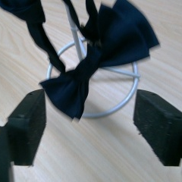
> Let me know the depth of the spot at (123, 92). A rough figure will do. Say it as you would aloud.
two hundred thirty-four millimetres
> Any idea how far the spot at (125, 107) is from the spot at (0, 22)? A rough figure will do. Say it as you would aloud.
three hundred two millimetres
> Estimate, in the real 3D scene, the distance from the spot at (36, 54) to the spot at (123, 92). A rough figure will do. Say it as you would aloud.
one hundred fifty-nine millimetres
